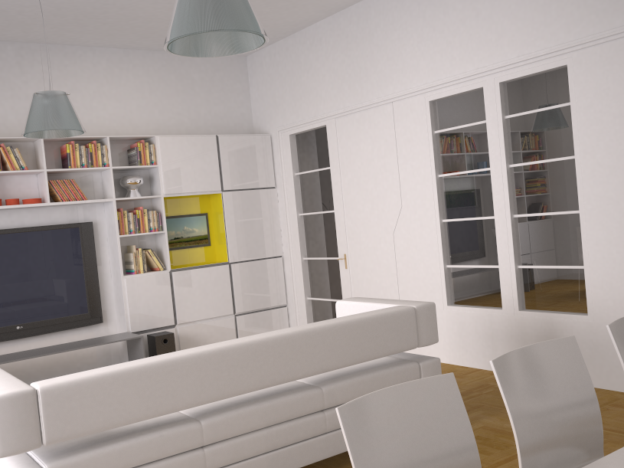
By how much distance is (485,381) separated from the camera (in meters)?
5.49

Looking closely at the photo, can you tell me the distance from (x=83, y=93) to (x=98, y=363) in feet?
9.45

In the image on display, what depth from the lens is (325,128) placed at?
8930 mm

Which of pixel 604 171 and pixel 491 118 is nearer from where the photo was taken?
pixel 604 171

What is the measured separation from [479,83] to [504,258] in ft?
4.77

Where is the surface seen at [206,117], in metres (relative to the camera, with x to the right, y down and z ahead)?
(-1.26, -1.39, 8.07)

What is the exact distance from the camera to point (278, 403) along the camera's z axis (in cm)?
356

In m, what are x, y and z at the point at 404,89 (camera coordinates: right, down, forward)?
(0.86, -1.34, 6.33)

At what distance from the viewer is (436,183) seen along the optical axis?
613 centimetres

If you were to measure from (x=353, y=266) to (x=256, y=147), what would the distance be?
6.37 ft

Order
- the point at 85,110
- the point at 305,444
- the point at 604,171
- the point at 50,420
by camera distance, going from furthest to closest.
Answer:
the point at 85,110 → the point at 604,171 → the point at 305,444 → the point at 50,420

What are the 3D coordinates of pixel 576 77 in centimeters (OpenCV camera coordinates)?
(190, -112, 497)

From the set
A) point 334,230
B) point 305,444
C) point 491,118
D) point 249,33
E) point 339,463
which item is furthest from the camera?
point 334,230

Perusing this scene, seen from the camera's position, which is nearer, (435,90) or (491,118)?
(491,118)

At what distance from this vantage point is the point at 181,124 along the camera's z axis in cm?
788

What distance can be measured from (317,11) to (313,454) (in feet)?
15.4

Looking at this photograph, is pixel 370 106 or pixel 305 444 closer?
pixel 305 444

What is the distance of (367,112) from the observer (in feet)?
22.2

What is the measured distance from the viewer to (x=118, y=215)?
23.1ft

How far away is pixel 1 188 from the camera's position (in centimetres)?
658

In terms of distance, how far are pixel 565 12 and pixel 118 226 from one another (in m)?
4.59

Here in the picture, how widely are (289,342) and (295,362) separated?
4.5 inches

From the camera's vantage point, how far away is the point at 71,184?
22.2 feet
